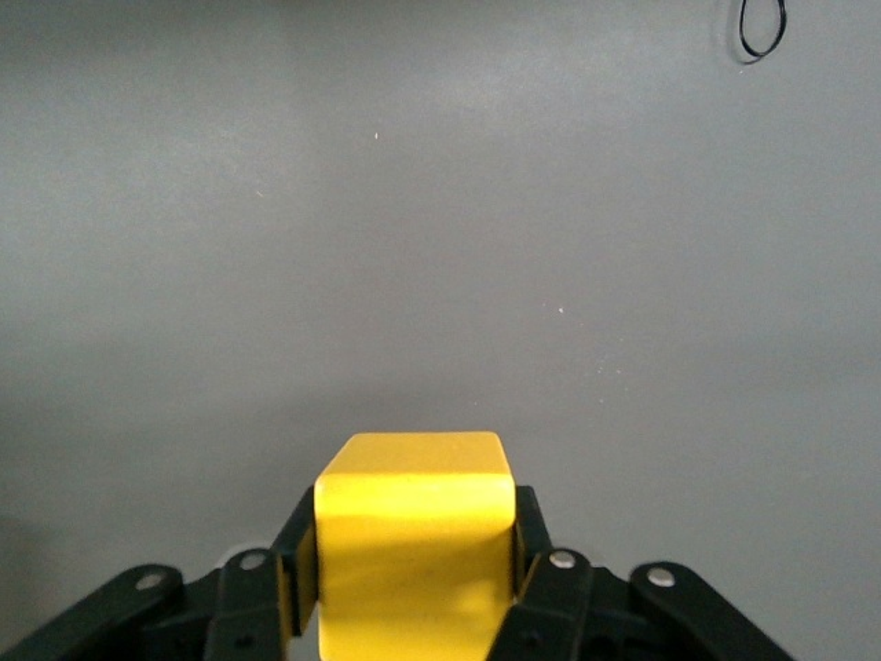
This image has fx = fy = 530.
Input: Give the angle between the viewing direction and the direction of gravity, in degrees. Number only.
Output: 13
